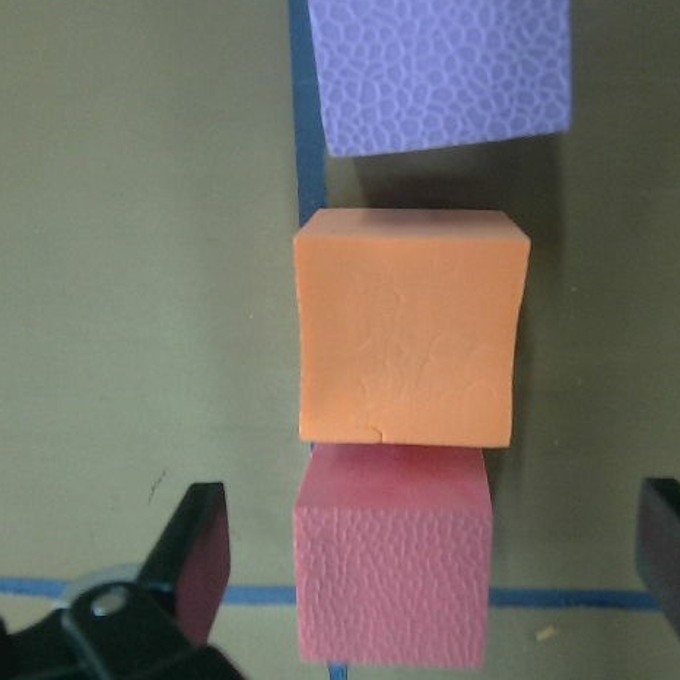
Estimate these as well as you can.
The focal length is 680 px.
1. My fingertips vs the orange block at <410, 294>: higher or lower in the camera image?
lower
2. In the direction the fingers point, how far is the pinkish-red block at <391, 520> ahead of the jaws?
4 centimeters
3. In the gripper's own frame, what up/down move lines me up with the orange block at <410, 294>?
4 centimeters up
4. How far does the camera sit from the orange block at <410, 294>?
18 centimeters
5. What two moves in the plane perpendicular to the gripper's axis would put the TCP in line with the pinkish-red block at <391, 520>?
1 centimeter left, 3 centimeters down
